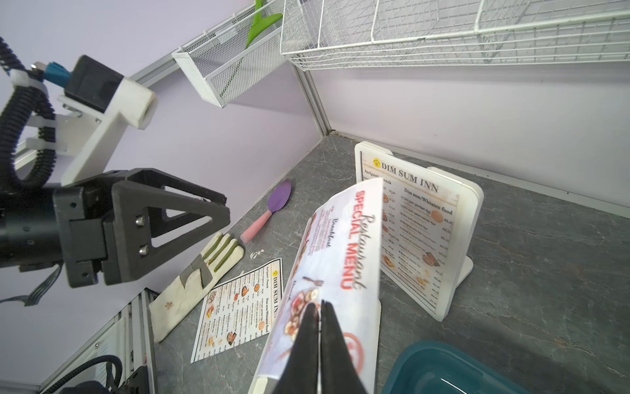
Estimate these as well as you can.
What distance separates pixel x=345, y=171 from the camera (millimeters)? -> 611 millimeters
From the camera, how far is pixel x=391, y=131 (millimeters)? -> 569 millimeters
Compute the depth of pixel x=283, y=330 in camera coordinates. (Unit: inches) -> 4.4 inches
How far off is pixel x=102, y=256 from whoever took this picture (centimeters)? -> 14.1 centimeters
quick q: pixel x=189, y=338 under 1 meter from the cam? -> yes
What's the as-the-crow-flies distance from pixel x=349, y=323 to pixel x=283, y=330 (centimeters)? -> 4.0 centimeters
